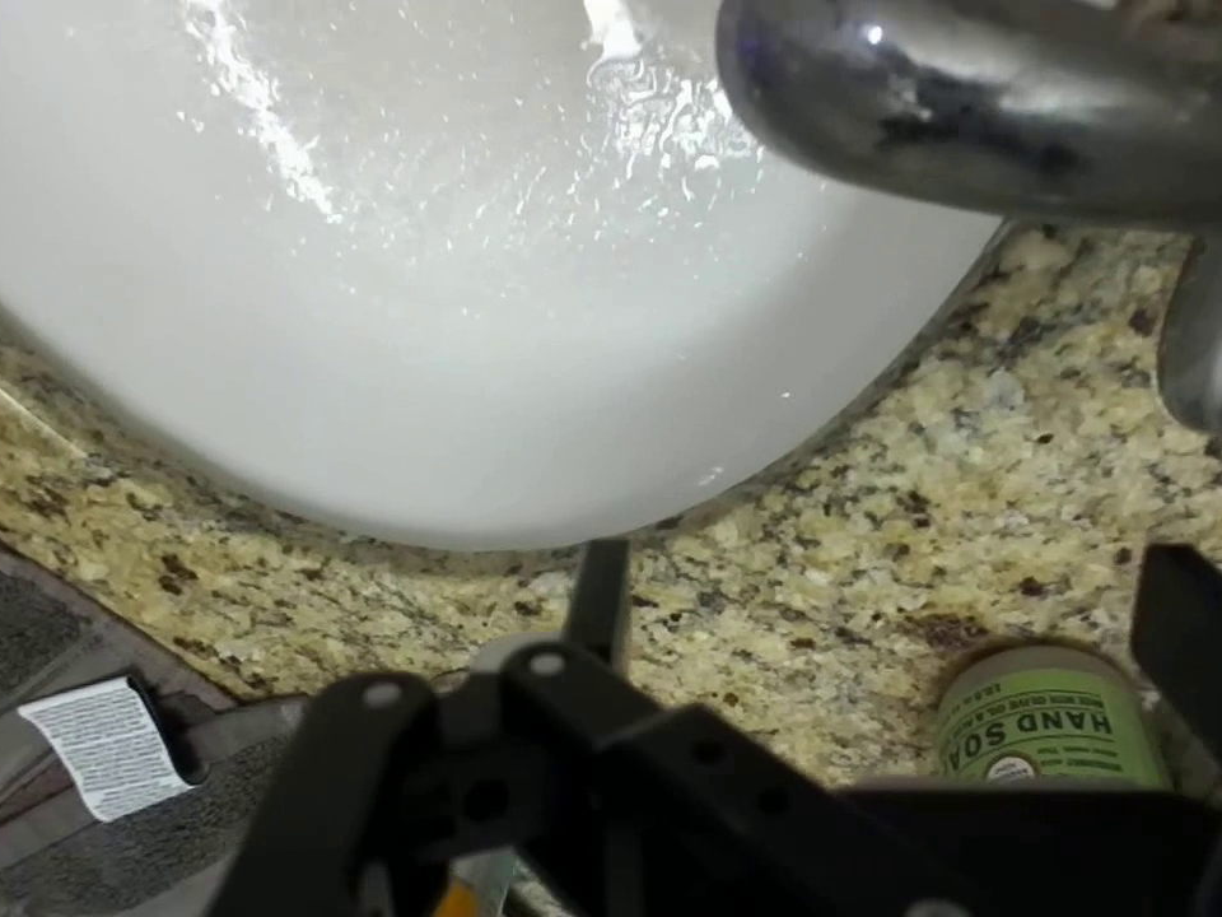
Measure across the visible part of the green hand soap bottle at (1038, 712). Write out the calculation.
True size ≈ 6.5 cm
Opposite edges: (935, 710), (1150, 716)
Apparent size = √((1150 - 935)² + (716 - 710)²) = 215 px
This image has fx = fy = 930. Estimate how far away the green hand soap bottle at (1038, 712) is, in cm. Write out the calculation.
Distance from the camera = focal length × true size / apparent size = 930 × 6.5 / 215 = 28.1 cm
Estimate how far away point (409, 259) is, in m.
0.28
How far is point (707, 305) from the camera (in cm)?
27.2
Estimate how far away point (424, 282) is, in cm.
28.1
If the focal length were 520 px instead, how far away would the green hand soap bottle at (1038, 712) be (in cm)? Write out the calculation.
Distance from the camera = focal length × true size / apparent size = 520 × 6.5 / 215 = 15.7 cm
